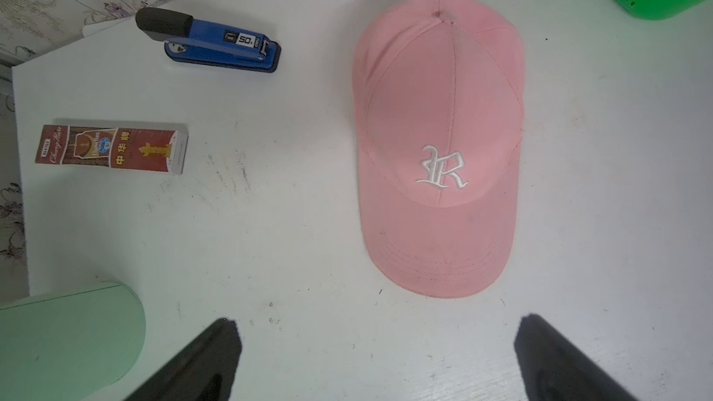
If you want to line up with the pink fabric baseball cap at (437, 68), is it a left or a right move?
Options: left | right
right
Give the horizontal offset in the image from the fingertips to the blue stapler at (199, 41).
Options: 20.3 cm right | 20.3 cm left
20.3 cm left
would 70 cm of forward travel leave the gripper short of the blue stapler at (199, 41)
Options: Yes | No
No
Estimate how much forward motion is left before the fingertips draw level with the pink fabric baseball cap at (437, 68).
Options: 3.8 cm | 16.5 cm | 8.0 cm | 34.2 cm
16.5 cm
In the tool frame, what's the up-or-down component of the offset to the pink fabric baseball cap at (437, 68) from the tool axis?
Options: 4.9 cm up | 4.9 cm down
4.9 cm up
